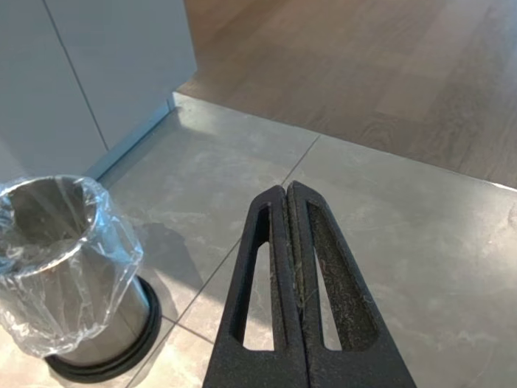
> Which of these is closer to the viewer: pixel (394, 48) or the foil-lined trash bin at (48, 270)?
foil-lined trash bin at (48, 270)
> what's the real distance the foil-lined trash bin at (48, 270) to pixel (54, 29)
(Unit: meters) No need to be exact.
0.47
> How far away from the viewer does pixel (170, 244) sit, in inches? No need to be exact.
38
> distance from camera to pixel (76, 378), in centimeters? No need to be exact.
78
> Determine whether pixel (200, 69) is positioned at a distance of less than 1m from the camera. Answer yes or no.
No
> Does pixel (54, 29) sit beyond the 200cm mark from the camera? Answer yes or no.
No
